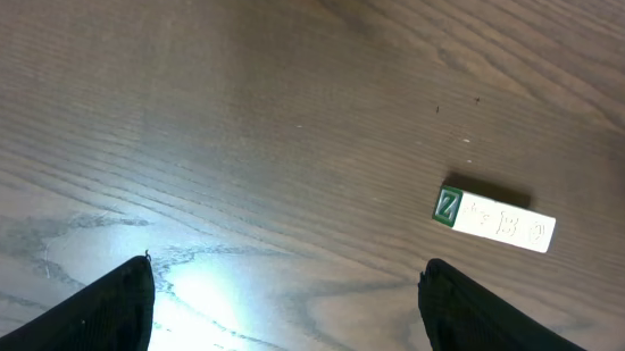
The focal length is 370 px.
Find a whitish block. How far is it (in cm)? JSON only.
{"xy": [475, 215], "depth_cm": 28.1}
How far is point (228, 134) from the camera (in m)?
0.273
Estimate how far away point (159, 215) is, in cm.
26.8
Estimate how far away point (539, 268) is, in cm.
33.2
